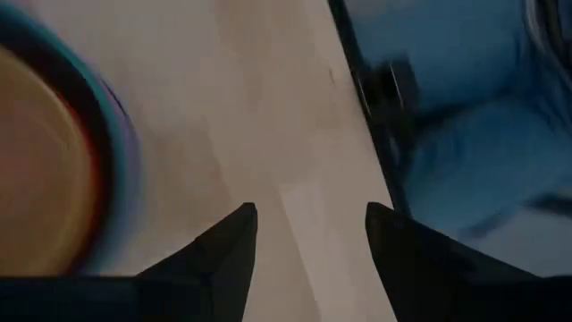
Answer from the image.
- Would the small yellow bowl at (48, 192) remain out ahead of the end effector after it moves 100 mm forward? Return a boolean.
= false
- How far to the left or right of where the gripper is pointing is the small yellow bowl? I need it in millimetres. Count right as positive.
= -139
